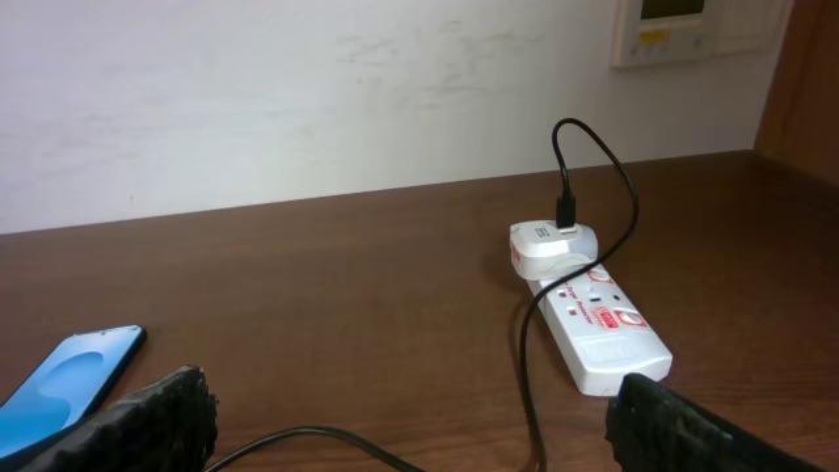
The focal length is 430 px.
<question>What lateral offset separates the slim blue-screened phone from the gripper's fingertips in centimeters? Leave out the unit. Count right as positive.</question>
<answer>-27.0</answer>
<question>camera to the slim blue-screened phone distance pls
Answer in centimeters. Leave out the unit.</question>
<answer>32.4</answer>
